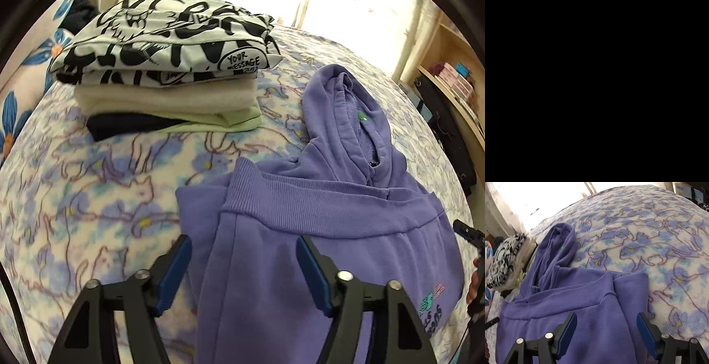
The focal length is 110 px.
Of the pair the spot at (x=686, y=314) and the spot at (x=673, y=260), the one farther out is the spot at (x=673, y=260).
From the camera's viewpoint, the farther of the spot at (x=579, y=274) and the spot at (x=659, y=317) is the spot at (x=579, y=274).
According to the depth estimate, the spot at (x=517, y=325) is 0.206 meters from the camera.
